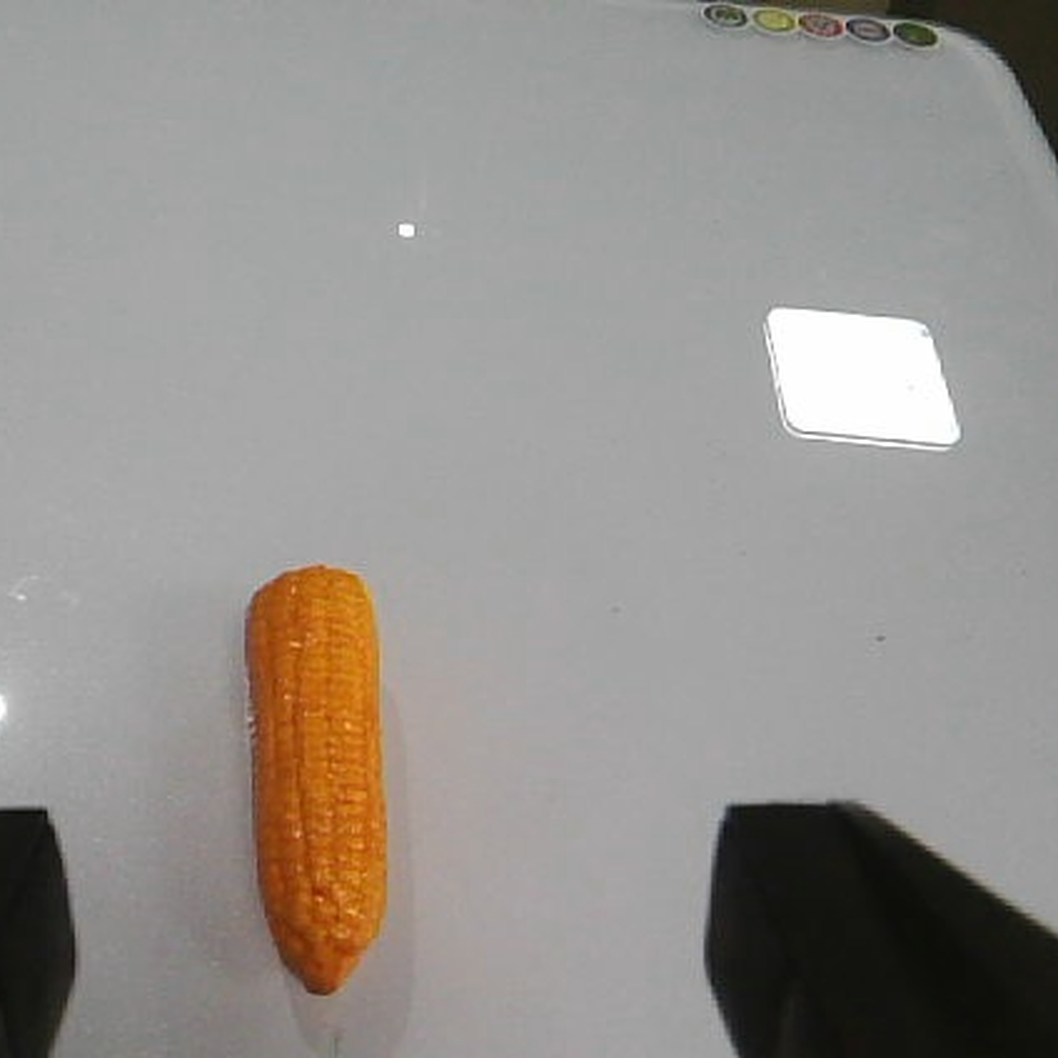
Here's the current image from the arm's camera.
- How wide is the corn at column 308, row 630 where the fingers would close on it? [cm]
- approx. 3.7 cm
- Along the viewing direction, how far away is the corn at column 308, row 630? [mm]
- approx. 387 mm
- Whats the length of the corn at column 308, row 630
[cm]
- approx. 13.2 cm
